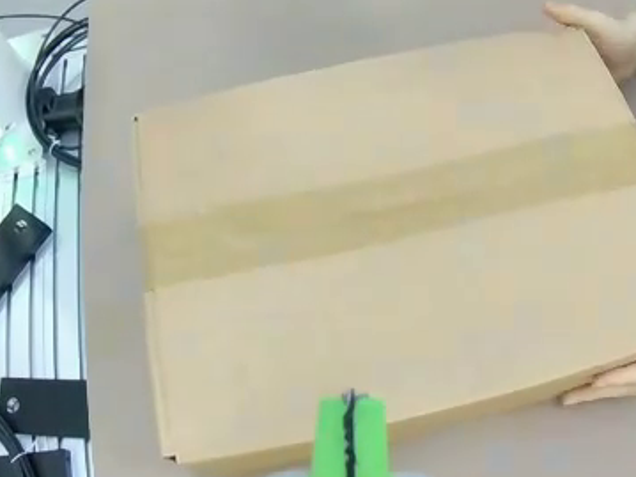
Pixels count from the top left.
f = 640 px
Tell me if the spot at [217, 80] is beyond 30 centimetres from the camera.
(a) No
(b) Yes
(b)
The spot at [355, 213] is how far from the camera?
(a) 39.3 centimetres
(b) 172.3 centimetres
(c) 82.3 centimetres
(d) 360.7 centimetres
(a)
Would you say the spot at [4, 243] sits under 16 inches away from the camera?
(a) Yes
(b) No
(b)
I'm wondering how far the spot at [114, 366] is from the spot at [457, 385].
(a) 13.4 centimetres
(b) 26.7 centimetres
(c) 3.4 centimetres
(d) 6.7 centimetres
(b)
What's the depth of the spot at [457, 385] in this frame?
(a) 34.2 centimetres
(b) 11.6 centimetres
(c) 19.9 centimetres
(a)
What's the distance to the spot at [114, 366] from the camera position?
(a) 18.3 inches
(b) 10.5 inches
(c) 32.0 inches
(a)
